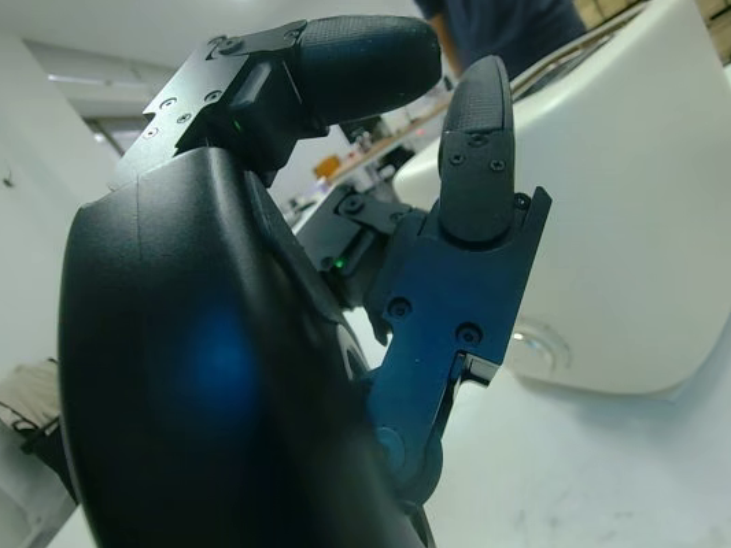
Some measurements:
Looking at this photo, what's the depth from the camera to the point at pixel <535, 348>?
I'd say 8.7 inches.
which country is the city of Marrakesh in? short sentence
Marrakesh is in Morocco.
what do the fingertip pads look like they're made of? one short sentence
They look like black textured rubber.
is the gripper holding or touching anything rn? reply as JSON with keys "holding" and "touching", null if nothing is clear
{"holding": null, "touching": null}
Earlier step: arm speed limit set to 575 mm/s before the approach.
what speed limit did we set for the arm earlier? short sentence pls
The arm speed limit was set to 575 mm/s.
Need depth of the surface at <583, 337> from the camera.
It's 8.3 inches away.
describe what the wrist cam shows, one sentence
A black robotic gripper with textured fingertips fills the view over a white surface, with a large smooth white object on the right and a blurry room behind.
